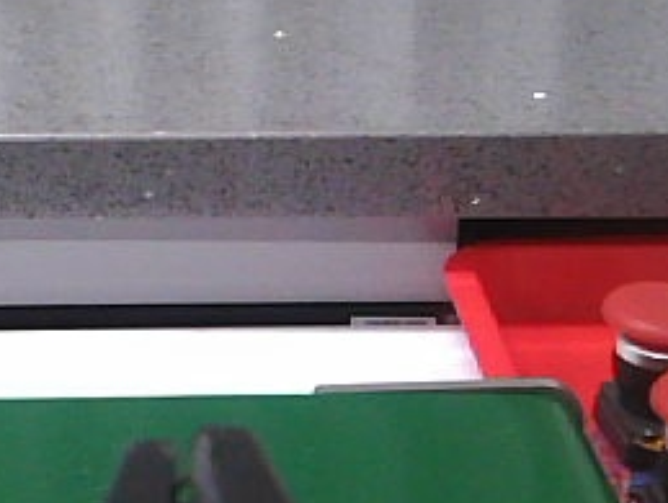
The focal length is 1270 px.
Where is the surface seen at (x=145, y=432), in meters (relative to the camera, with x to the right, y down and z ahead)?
(-0.054, 0.052, 0.367)

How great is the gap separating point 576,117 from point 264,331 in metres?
0.16

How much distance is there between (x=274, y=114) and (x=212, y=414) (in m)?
0.20

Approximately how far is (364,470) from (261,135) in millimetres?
204

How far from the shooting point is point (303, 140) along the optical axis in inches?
20.66

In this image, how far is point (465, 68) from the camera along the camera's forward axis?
0.62 metres

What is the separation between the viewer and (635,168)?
53.8 cm

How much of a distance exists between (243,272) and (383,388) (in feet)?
0.62

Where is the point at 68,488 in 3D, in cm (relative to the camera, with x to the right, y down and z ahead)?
(-7.2, 6.4, 34.1)

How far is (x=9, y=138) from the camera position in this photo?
0.52 metres

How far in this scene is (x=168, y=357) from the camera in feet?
1.80

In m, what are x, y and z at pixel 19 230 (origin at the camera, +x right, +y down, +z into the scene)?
(-0.137, -0.009, 0.543)

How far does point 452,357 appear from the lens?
554 millimetres

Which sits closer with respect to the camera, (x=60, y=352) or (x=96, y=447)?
(x=96, y=447)

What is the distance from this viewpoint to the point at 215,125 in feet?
1.76

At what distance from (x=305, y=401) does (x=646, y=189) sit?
0.22 meters

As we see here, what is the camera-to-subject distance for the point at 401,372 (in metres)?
0.54

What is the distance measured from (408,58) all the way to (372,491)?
0.33 metres

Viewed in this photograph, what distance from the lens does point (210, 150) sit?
0.52 metres
